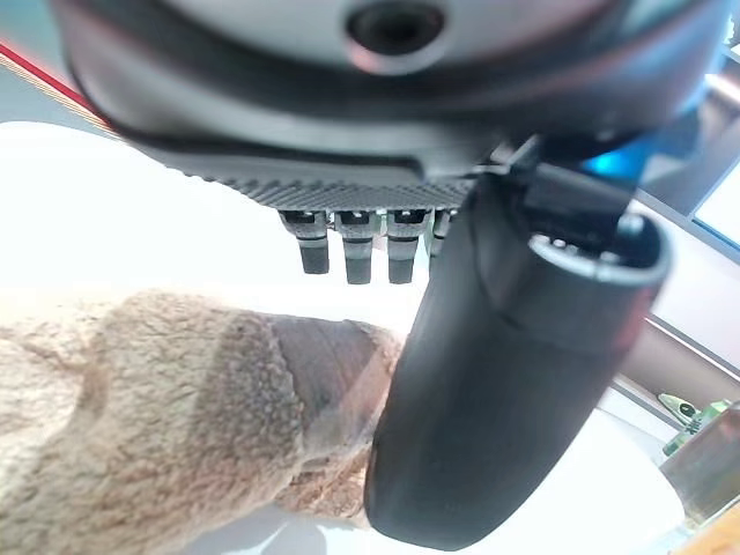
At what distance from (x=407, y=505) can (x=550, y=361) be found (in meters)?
0.051

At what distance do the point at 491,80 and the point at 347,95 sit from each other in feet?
0.066

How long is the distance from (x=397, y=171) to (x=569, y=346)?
0.040 metres

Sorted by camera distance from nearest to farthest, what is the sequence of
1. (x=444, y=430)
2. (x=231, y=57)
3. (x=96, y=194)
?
(x=231, y=57)
(x=444, y=430)
(x=96, y=194)

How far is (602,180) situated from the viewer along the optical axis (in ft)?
0.173

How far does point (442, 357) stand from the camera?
0.218ft

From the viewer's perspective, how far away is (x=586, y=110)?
4.9cm

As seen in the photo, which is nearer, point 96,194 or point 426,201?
point 426,201

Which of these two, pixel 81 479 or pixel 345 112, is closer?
pixel 345 112

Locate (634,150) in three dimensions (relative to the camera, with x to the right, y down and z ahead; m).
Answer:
(0.037, -0.021, 0.053)

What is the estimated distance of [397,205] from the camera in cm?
8.4

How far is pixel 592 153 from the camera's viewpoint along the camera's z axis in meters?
0.052

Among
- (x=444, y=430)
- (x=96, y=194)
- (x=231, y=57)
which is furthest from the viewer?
(x=96, y=194)

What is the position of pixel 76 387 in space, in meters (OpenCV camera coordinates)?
(-0.078, 0.024, 0.088)

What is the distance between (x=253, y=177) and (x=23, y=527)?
0.080m

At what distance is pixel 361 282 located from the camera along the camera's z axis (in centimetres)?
16.3

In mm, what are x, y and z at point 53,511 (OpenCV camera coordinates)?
(-68, 45, 70)

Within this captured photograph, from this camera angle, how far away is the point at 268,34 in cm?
4.3

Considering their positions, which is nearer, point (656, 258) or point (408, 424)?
point (656, 258)

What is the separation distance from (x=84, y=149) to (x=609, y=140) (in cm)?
21.4

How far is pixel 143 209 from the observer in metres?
0.167

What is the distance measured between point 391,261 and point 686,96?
106mm

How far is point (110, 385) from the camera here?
3.50 inches
